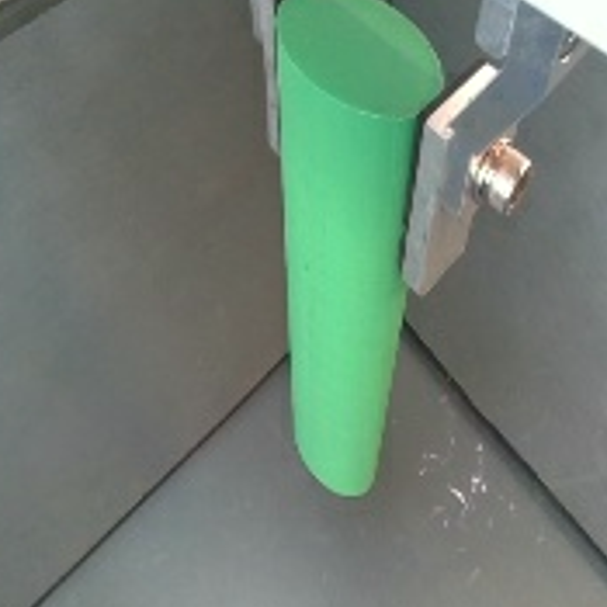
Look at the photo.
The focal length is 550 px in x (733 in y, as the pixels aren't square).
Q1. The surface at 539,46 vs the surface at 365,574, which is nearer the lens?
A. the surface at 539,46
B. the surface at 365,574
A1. A. the surface at 539,46

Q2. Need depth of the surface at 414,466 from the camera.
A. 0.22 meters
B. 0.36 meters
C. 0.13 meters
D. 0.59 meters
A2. B. 0.36 meters

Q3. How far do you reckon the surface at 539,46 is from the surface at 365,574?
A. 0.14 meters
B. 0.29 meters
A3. B. 0.29 meters

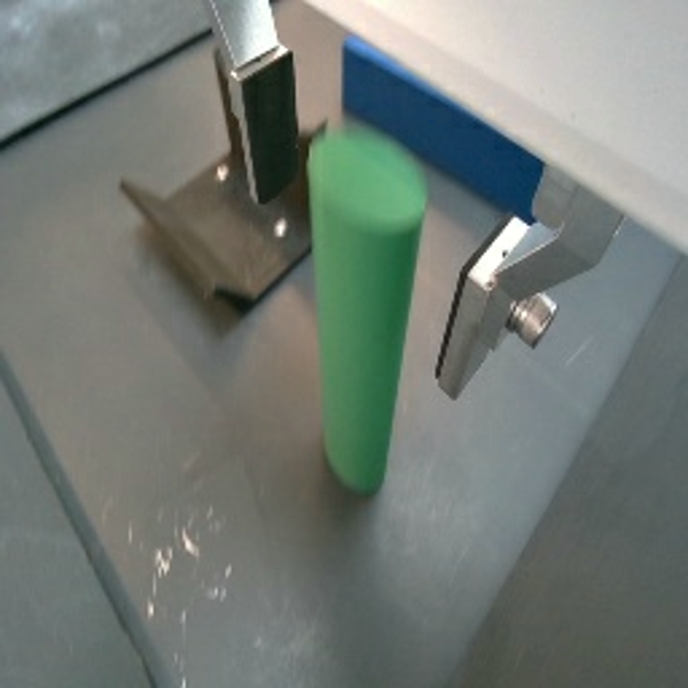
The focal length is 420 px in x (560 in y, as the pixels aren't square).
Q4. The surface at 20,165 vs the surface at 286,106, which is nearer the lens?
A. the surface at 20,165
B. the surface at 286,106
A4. B. the surface at 286,106

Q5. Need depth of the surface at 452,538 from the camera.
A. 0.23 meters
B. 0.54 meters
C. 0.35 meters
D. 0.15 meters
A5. A. 0.23 meters

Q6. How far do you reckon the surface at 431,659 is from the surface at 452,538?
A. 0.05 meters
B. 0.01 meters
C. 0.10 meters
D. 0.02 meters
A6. A. 0.05 meters

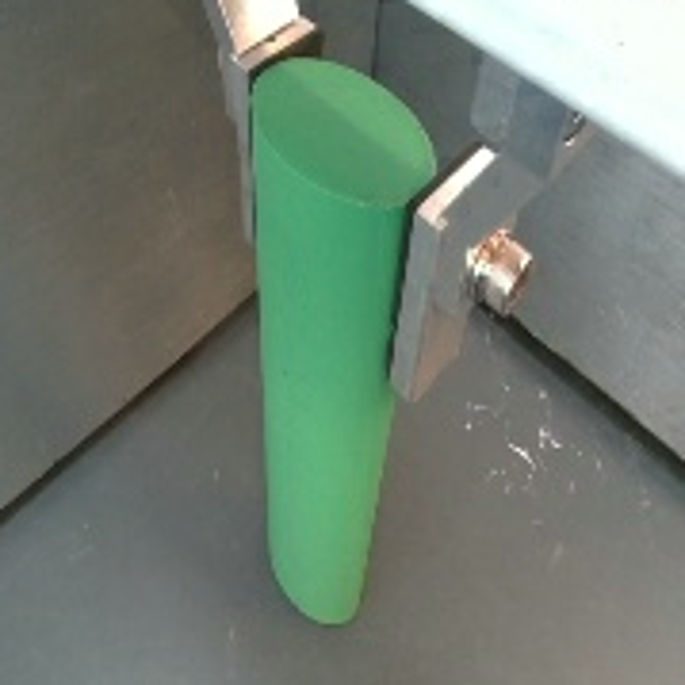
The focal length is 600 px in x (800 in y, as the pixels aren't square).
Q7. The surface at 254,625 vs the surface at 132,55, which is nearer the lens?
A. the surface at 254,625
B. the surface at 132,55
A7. A. the surface at 254,625

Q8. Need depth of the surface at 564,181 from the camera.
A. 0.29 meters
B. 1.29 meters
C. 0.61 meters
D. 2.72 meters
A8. A. 0.29 meters

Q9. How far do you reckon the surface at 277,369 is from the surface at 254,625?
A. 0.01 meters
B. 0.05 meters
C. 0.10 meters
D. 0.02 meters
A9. C. 0.10 meters

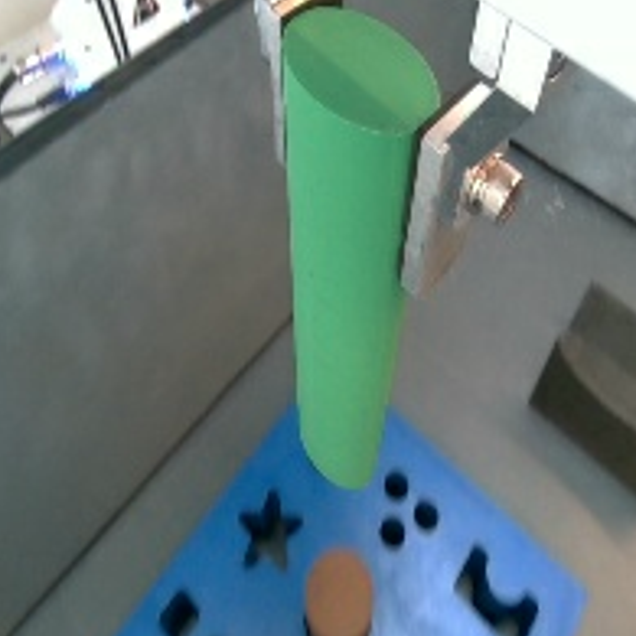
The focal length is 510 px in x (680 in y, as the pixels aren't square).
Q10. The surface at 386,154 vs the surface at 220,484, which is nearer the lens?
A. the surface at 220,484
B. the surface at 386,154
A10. B. the surface at 386,154

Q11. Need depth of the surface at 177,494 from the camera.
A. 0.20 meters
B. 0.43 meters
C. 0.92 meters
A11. B. 0.43 meters

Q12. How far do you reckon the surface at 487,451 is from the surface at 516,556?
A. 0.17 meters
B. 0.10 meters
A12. B. 0.10 meters

